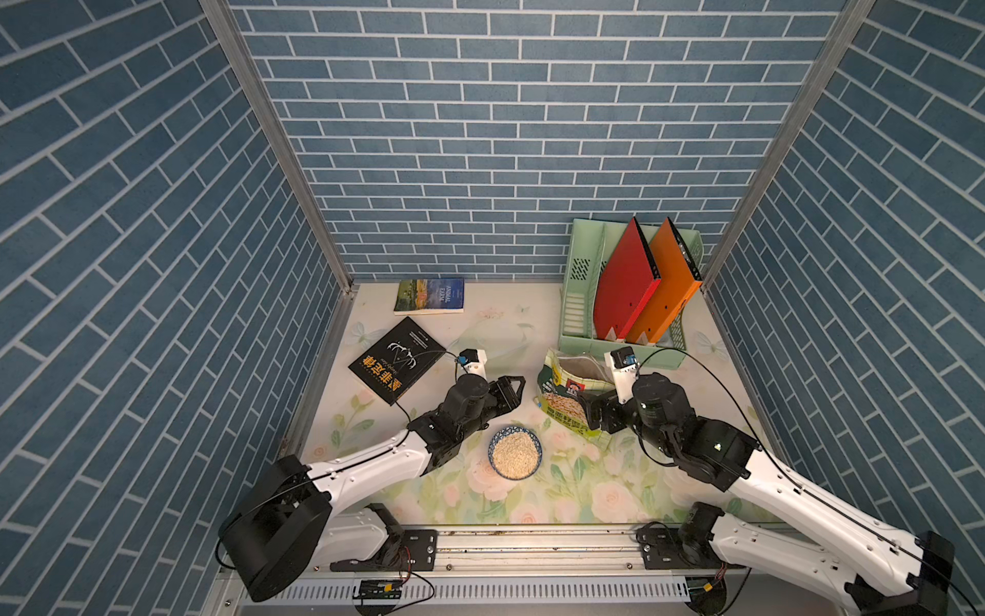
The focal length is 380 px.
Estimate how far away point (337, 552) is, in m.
0.541
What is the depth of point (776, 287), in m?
0.948
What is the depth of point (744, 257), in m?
1.081
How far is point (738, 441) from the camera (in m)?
0.518
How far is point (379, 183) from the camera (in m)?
0.999
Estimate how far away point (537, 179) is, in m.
0.990
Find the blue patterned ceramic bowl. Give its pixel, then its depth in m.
(515, 453), 0.810 m
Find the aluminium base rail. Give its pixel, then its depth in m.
(479, 571), 0.733 m
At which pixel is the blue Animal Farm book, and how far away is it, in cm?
(414, 295), 118.4 cm
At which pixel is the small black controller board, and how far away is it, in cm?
(370, 589), 73.0 cm
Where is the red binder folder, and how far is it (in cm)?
(632, 269), 82.9 cm
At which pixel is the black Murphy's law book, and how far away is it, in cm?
(391, 366), 98.7 cm
